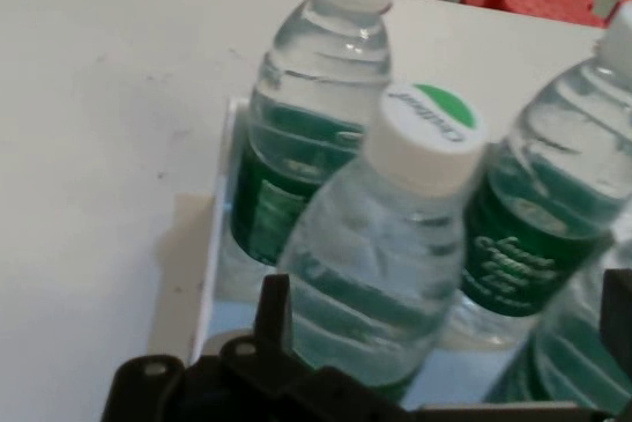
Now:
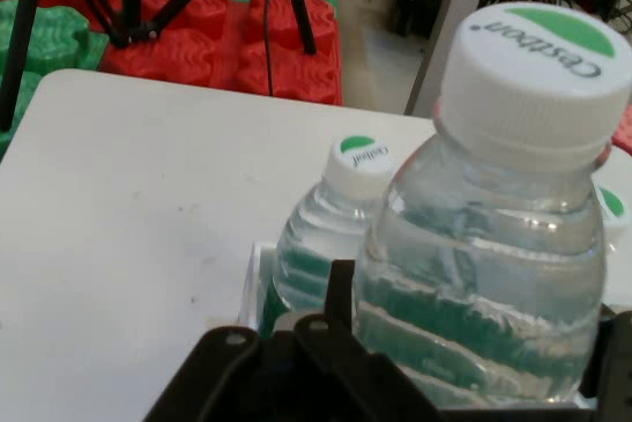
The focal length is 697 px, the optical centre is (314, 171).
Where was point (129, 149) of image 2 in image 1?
[94, 13]
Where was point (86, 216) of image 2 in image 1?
[39, 80]
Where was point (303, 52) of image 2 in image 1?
out of view
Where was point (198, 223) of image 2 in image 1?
[170, 94]
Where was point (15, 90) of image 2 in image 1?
out of view
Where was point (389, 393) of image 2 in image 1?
on the gripper
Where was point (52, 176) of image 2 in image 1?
[2, 35]
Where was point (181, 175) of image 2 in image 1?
[153, 43]
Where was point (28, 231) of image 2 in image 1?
out of view
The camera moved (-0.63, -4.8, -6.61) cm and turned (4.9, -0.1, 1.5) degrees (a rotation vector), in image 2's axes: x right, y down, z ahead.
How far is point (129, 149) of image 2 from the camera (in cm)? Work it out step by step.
Same point in image 1: (94, 13)
Lens distortion: small
With the camera's turn undone = (94, 13) rotated by (-4.9, 0.1, -1.5) degrees = (95, 80)
Parallax in y = 80 − 149 = -69 px
Pixels from centre = 80 − 171 = -91 px
Depth = (focal length × move down − pixels from centre × move ahead) ÷ parallax = (697 × (-4.8) − (-91) × (-6.61)) ÷ (-69) = (-3345.6 − 601.51) ÷ (-69) = -3947.11 ÷ (-69) = 57.2 cm
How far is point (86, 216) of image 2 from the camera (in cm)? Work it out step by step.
Same point in image 1: (39, 80)
Lens distortion: small
With the camera's turn undone = (39, 80) rotated by (-4.9, 0.1, -1.5) degrees = (41, 147)
Parallax in y = 147 − 216 = -69 px
Pixels from centre = 147 − 171 = -24 px
Depth = (focal length × move down − pixels from centre × move ahead) ÷ parallax = (697 × (-4.8) − (-24) × (-6.61)) ÷ (-69) = (-3345.6 − 158.64) ÷ (-69) = -3504.24 ÷ (-69) = 50.8 cm
